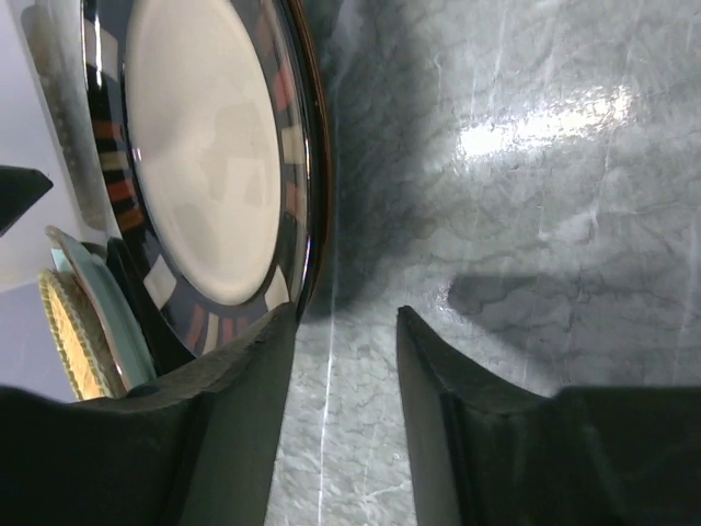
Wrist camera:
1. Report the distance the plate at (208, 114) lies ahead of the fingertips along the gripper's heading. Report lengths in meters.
Estimated 0.101 meters.
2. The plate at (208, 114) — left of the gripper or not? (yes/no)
yes
